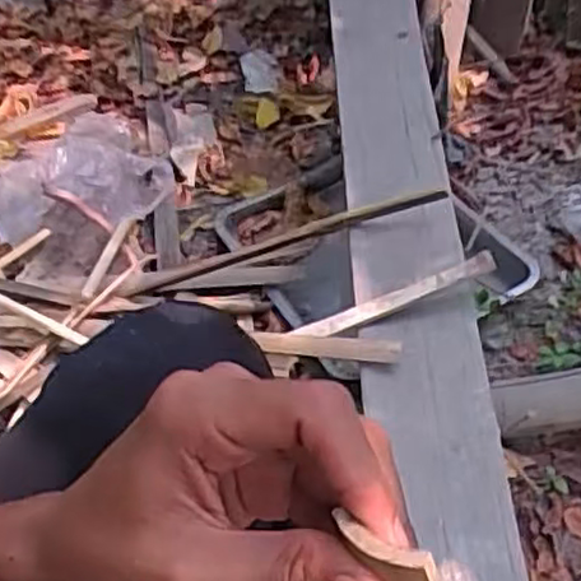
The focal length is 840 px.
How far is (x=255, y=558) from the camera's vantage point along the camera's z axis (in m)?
0.221

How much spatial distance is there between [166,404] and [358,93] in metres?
0.973

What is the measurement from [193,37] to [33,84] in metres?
0.360

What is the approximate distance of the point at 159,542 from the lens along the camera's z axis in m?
0.226

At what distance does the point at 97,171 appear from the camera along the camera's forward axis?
1326mm

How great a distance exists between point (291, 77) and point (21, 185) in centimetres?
59.1

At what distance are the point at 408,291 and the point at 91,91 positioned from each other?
43.35 inches

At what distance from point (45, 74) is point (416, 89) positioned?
3.103 ft

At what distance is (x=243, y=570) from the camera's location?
0.219 m

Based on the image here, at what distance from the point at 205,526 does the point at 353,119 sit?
0.933 m

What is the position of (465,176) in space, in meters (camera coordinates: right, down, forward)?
(0.264, -0.165, 1.339)

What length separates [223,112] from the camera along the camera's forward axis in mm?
1599

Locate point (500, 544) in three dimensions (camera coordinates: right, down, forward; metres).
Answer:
(0.165, 0.199, 0.641)

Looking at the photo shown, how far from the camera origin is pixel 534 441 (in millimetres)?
937

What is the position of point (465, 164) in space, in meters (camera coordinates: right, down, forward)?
(0.266, -0.184, 1.351)

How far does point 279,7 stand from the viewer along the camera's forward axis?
1.918 m

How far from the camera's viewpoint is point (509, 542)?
25.07 inches

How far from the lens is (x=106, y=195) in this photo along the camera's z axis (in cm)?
132.2
